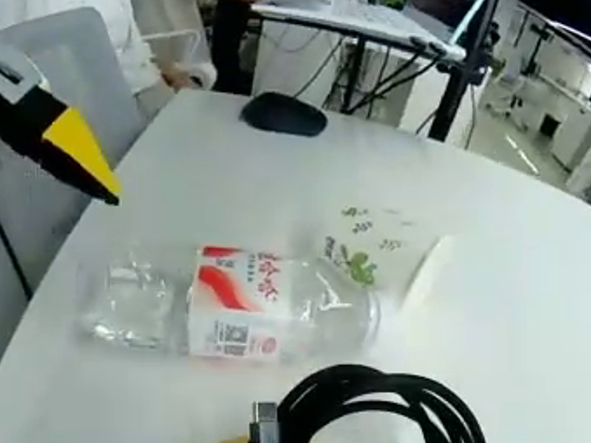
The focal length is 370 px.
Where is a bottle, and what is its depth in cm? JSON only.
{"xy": [225, 302], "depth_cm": 17.2}
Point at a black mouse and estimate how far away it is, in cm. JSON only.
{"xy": [272, 110], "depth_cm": 39.7}
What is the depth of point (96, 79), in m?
0.30
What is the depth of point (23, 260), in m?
0.23
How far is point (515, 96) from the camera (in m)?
3.44
